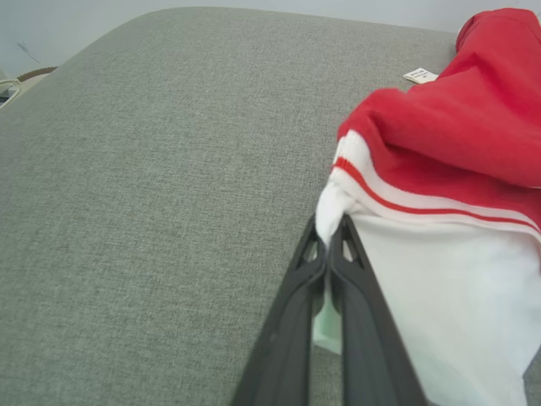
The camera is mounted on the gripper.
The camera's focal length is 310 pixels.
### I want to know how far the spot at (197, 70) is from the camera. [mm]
~273mm

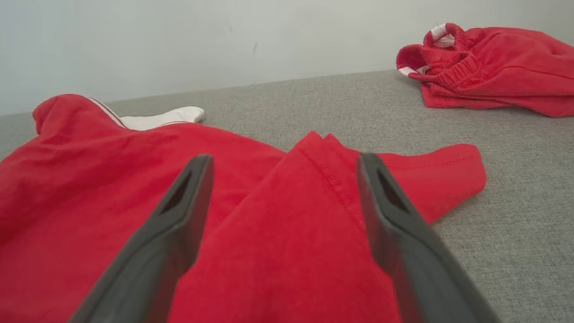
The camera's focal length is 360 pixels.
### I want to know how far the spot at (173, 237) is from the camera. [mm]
~80mm

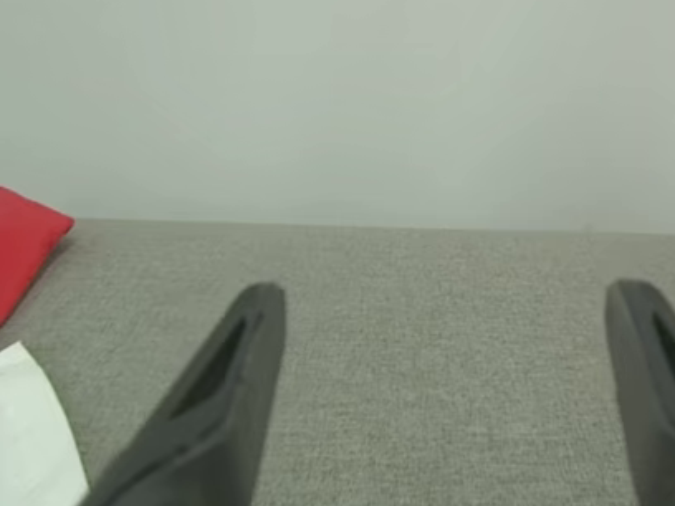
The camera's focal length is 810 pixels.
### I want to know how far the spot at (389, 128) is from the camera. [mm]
~549mm

